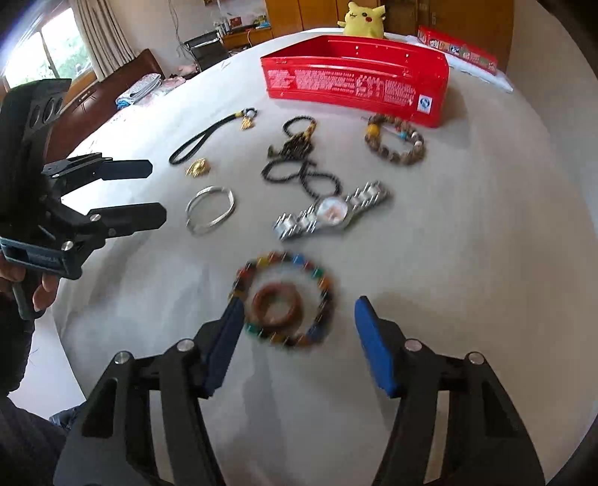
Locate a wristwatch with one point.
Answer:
[331,215]

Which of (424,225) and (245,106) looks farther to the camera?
(245,106)

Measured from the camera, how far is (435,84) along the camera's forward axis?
16.3cm

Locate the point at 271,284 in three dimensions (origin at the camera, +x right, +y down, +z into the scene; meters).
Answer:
(-0.018, 0.025, 0.141)

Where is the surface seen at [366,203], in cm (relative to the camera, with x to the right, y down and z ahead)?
(4.8, -3.0, 16.1)

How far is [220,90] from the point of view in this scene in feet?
1.14

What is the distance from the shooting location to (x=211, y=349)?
0.246 ft

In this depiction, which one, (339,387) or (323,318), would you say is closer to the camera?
(339,387)

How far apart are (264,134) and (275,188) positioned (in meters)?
0.09

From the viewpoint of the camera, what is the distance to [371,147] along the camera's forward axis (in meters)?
0.20

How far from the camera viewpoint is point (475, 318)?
4.36 inches

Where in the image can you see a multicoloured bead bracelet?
(285, 299)

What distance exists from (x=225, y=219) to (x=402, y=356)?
15.6 cm

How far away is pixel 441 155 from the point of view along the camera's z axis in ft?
0.61

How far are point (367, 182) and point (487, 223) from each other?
0.11m

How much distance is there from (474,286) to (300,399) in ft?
0.43

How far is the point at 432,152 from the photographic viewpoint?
189 mm

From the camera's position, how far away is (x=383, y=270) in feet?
0.45

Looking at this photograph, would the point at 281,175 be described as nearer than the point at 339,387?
No
